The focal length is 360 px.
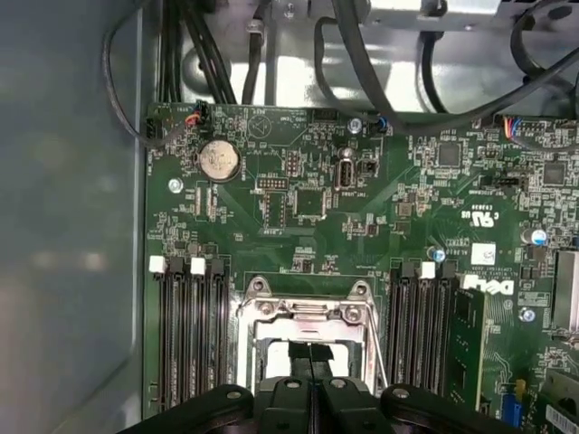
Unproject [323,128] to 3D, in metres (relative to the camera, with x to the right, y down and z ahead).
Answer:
(0.019, -0.050, 0.193)

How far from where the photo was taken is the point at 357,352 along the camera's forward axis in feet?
0.64

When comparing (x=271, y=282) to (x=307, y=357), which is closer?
(x=307, y=357)

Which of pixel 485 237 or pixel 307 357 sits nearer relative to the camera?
pixel 307 357

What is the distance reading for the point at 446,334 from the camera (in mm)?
196

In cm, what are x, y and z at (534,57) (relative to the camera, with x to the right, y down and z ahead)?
(14.3, -9.6, 20.6)

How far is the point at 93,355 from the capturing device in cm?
15.2

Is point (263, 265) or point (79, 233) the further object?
point (263, 265)

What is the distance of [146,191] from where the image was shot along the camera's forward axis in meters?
0.19

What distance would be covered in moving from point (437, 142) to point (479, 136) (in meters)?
0.02

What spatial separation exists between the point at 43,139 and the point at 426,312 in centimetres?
19.1

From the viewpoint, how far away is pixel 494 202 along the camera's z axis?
19.6 cm

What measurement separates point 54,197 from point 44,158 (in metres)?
0.01

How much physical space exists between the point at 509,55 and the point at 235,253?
0.19 m

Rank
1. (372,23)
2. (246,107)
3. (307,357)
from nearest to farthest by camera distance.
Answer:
(372,23), (307,357), (246,107)

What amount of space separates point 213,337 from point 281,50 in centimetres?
16.7

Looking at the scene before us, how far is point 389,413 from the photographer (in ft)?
0.34

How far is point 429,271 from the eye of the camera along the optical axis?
179 millimetres

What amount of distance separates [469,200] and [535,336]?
0.09m

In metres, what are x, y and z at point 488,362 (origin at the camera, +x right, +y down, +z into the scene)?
(0.114, 0.079, 0.200)

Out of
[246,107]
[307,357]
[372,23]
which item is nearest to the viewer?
[372,23]

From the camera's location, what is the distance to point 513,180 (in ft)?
0.61

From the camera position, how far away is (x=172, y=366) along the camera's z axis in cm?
19.8
